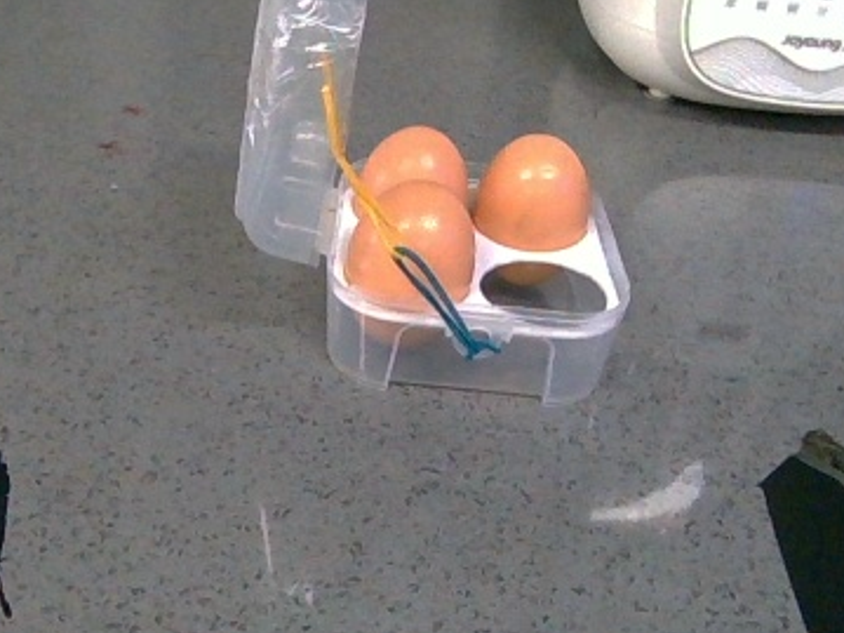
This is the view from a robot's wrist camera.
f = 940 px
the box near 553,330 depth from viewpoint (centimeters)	29.3
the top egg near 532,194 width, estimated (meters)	0.039
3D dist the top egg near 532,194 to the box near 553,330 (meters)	0.058
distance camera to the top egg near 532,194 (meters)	0.329
